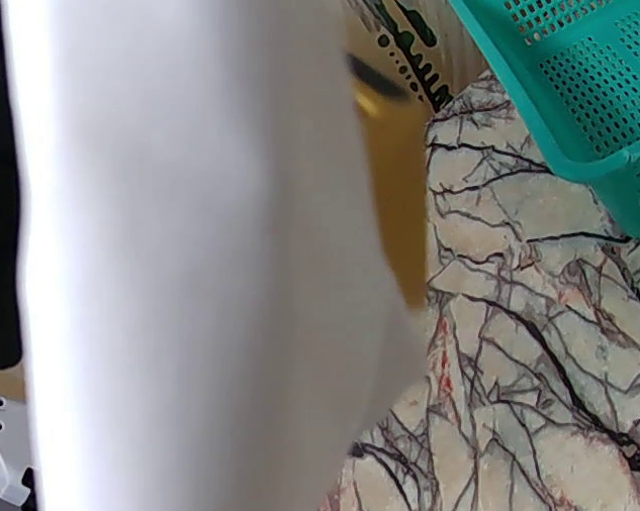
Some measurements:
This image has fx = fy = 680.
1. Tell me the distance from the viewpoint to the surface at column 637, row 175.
Around 37.3cm
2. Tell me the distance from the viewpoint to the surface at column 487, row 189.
Around 57.1cm
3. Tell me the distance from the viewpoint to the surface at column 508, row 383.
Around 43.5cm
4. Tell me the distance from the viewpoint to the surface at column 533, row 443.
Around 39.5cm
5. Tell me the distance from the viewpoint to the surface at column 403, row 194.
Around 10.0cm
